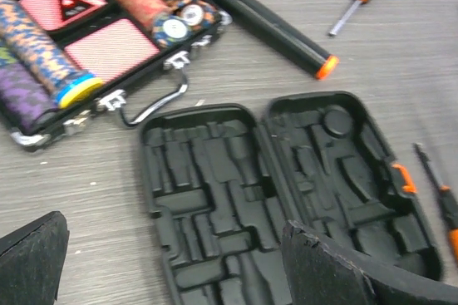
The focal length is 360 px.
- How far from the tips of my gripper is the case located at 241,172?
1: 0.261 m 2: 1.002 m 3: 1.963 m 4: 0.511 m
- 1
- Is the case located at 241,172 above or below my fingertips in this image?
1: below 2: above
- 2
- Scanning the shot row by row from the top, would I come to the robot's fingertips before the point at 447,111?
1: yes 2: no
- 2
